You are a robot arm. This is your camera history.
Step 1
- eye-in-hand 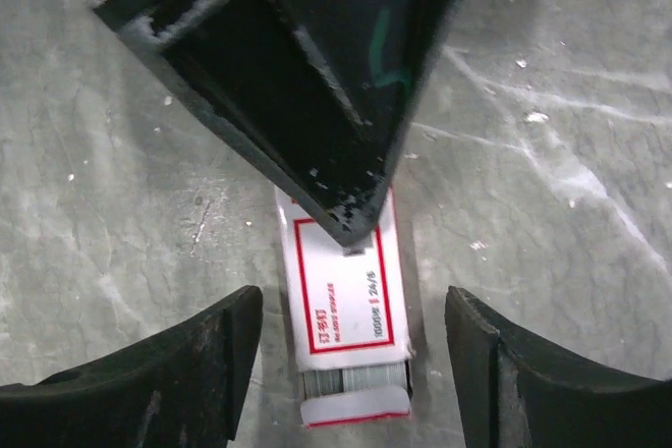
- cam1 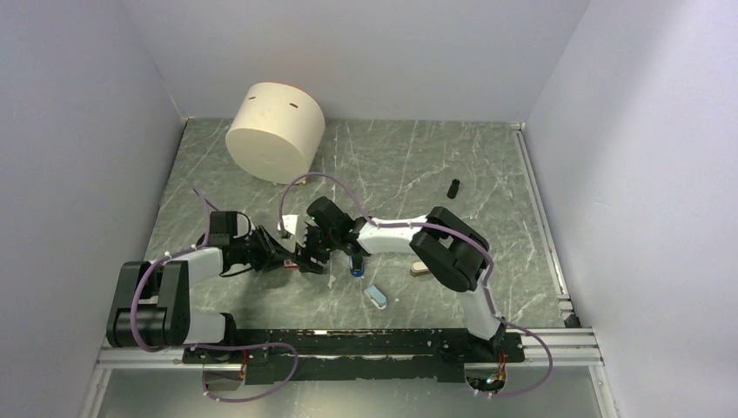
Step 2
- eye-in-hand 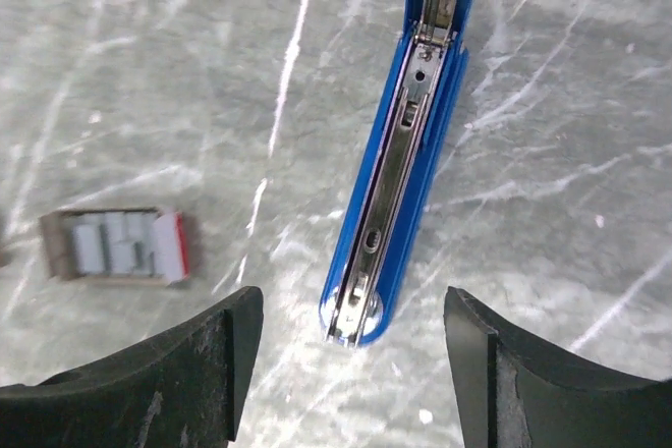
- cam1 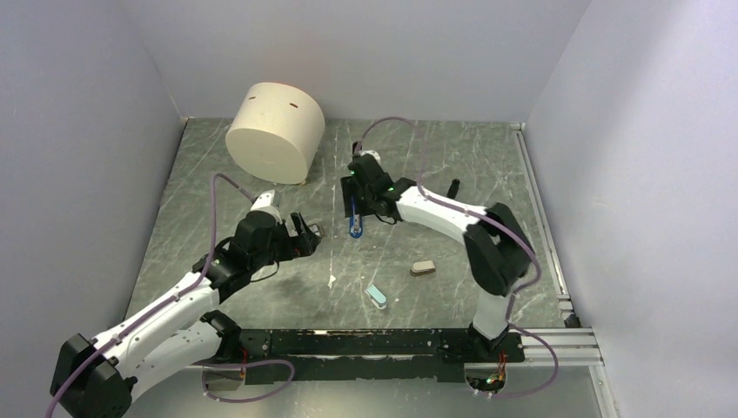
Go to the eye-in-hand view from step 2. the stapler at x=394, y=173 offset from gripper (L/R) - 0.6 in right.
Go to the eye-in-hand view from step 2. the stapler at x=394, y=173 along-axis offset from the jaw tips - 2.5 in.
